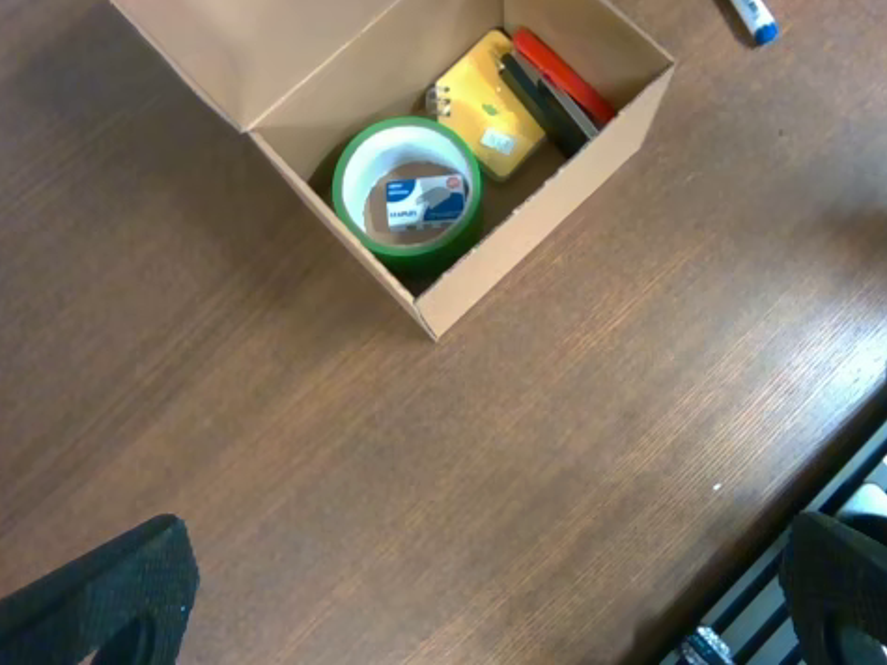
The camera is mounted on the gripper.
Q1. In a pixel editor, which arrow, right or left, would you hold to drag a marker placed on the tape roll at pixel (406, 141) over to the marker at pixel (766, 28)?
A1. Right

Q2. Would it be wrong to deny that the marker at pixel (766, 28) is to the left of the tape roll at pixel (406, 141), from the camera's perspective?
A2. No

